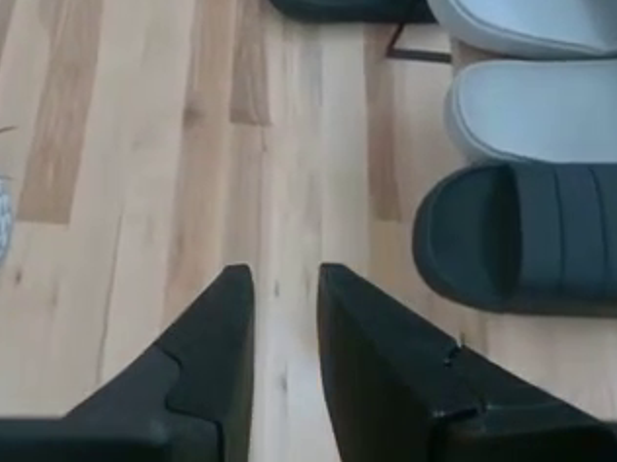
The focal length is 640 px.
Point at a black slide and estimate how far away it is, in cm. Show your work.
Position in the image: (545, 240)
Edges: (603, 315), (612, 165)
Size in pixels = sqrt((612 - 603)^2 + (315 - 165)^2) = 150 px
Real size: about 8.8 cm
Depth = focal length * real size / size in pixels = 640 * 8.8 / 150 = 37.5 cm
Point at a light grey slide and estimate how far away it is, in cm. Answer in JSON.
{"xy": [584, 0], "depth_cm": 46.0}
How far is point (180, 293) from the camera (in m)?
0.529
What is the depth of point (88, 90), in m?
0.596
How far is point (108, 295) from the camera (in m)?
0.522
